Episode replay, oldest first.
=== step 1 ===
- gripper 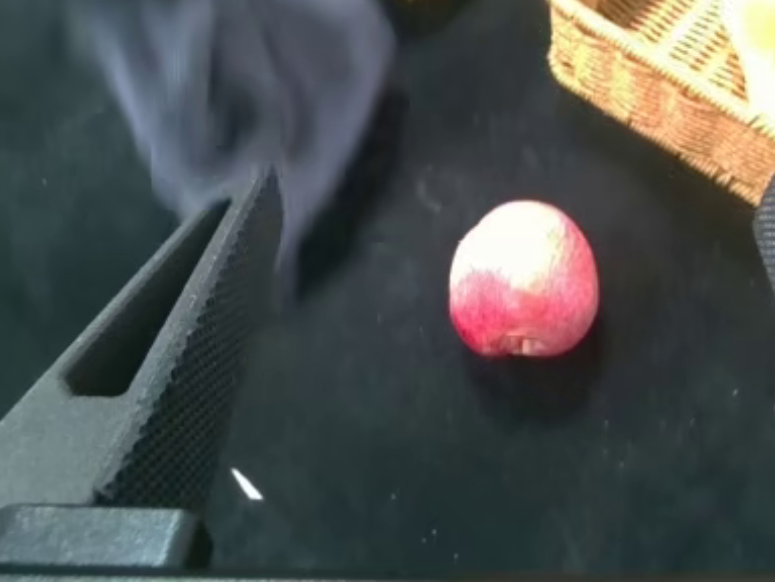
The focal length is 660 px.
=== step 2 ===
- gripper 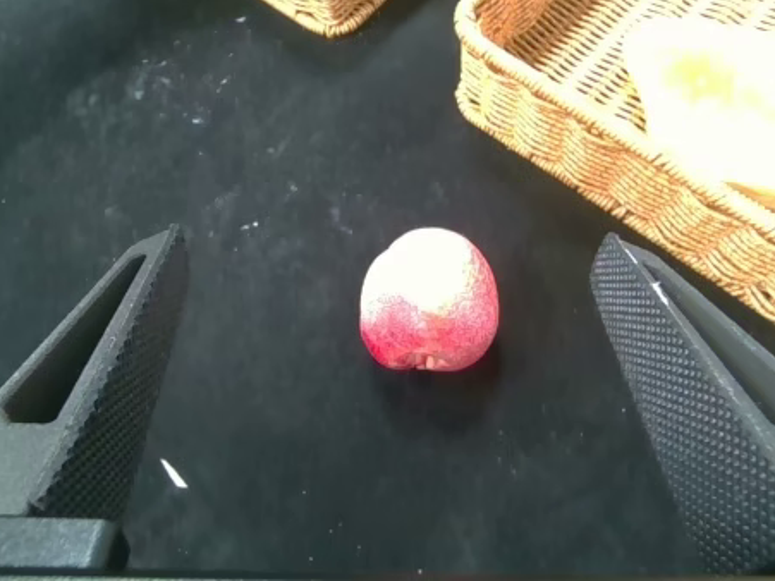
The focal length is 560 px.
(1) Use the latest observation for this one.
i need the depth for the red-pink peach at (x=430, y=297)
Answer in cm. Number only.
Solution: 25.0
